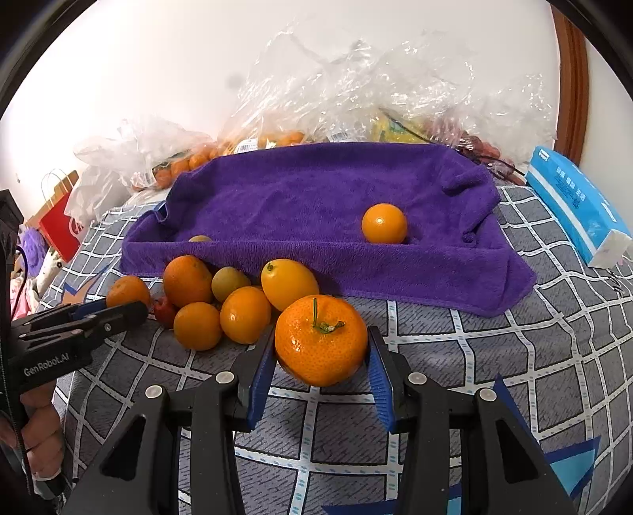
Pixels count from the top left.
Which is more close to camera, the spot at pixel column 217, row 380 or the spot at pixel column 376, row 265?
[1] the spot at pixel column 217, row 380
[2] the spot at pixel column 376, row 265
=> 1
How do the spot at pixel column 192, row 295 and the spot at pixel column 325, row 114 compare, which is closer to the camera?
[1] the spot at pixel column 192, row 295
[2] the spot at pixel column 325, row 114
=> 1
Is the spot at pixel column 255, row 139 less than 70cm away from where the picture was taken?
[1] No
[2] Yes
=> 2
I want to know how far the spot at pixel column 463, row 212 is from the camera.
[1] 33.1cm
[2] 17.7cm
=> 2
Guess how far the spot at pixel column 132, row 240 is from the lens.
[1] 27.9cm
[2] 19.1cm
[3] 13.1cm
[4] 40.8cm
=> 2
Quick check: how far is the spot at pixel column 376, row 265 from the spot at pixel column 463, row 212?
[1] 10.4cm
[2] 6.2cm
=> 1
